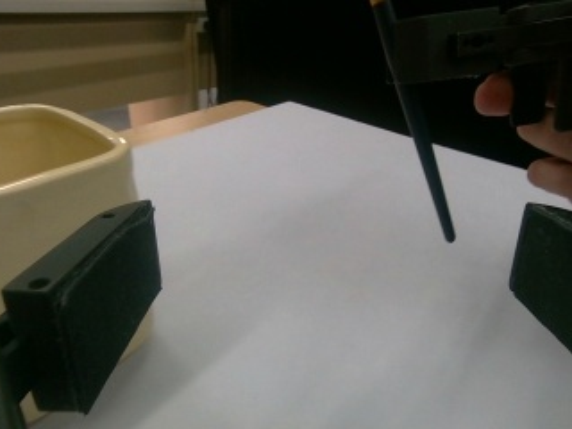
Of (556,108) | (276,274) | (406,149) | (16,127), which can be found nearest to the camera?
(556,108)

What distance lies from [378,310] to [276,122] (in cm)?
34.3

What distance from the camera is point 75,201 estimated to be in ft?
0.46

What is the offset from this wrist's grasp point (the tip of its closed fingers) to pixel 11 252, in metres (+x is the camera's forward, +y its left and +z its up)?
(0.016, 0.102, -0.011)

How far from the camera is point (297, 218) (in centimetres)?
32.8

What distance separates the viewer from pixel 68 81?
4.843 ft

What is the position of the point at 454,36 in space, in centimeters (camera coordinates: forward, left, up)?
(13.8, -6.1, 6.4)

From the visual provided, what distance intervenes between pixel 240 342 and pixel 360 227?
0.15 metres

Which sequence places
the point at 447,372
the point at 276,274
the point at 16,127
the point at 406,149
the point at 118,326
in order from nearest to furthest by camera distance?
the point at 118,326 → the point at 16,127 → the point at 447,372 → the point at 276,274 → the point at 406,149

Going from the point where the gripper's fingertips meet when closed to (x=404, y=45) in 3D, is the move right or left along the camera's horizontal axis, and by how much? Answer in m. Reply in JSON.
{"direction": "right", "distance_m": 0.031}

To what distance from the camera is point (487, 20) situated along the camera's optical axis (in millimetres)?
140

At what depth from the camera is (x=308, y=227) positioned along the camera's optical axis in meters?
0.32

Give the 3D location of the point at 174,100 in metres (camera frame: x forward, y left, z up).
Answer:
(1.965, 0.562, 0.572)

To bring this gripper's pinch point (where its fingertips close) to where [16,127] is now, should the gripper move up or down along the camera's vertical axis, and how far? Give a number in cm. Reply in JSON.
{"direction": "up", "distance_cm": 4.3}

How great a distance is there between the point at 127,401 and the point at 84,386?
13.2 cm

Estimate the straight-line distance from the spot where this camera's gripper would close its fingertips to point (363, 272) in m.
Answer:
0.17

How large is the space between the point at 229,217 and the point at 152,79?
1.63m

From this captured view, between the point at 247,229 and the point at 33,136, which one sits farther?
the point at 247,229

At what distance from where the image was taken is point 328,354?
213 millimetres

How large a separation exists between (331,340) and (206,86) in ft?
6.21

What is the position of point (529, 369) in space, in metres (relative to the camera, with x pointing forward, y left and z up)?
(0.214, -0.137, -0.087)

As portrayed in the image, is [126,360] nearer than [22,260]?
No

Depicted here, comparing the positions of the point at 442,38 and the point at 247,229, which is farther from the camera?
the point at 247,229

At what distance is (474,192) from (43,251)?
37.7 cm

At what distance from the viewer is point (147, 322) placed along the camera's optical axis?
0.679 ft

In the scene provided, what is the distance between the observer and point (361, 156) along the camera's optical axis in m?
0.45

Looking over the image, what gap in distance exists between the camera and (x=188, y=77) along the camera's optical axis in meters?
1.86
